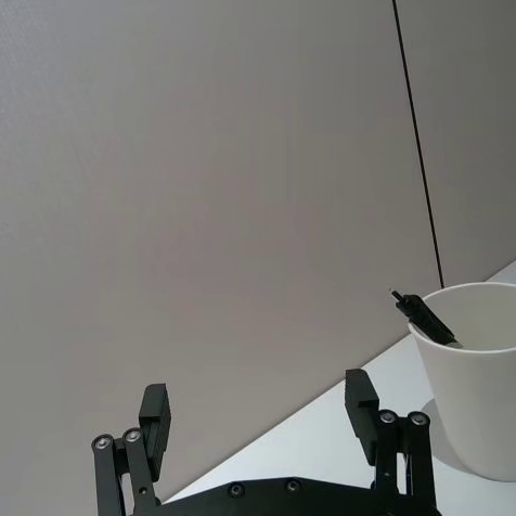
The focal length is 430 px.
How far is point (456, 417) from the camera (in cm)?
28.5
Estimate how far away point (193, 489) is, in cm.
36.3
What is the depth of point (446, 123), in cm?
47.8
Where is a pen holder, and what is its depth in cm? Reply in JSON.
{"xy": [492, 386], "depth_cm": 25.4}
